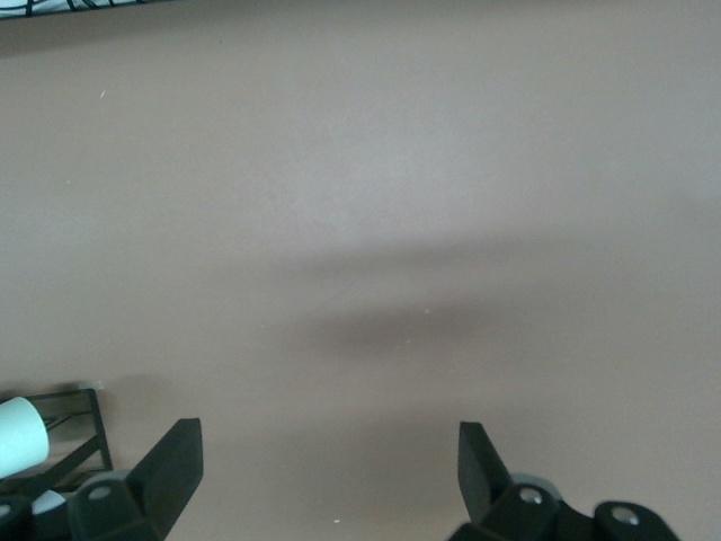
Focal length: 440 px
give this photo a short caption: black gripper over a bare surface
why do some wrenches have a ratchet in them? so you can keep turning a fastener without lifting the wrench off and repositioning it each time.
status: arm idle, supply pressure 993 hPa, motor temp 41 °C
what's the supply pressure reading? 993 hPa
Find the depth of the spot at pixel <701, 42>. 46.6 centimetres.
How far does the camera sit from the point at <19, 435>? 43.9 centimetres.
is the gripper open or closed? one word open
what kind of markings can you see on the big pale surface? a few tiny white specks
